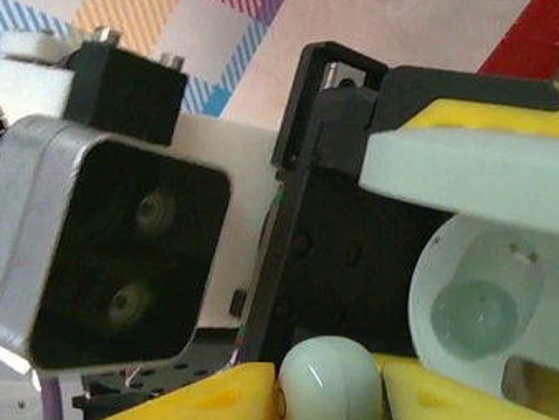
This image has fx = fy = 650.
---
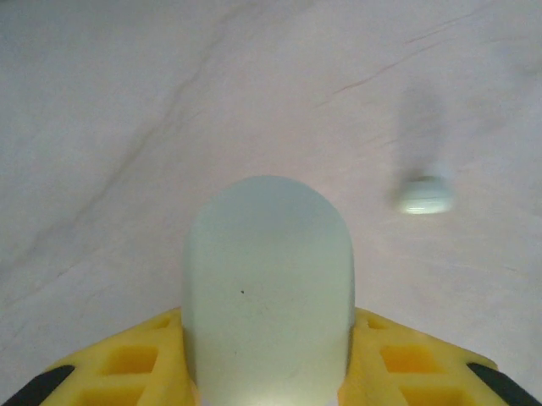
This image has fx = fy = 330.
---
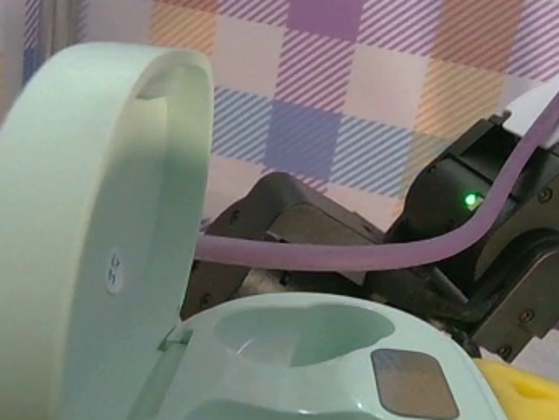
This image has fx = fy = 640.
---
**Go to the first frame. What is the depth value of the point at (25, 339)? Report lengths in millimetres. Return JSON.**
{"estimate_mm": 106}

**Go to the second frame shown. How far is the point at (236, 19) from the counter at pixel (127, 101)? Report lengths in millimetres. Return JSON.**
{"estimate_mm": 63}

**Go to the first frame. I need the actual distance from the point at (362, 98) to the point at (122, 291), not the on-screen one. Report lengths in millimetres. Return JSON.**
{"estimate_mm": 65}

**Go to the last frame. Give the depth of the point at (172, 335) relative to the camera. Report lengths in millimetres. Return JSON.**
{"estimate_mm": 85}

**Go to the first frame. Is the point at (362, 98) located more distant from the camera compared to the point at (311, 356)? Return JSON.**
{"estimate": true}

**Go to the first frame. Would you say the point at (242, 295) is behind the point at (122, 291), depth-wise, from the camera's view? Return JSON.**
{"estimate": true}

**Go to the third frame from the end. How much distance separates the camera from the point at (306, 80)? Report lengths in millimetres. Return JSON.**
{"estimate_mm": 163}

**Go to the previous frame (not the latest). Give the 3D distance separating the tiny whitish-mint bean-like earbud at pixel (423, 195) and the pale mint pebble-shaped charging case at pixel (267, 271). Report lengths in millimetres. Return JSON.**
{"estimate_mm": 95}

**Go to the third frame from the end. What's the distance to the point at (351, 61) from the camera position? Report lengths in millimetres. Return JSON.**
{"estimate_mm": 165}

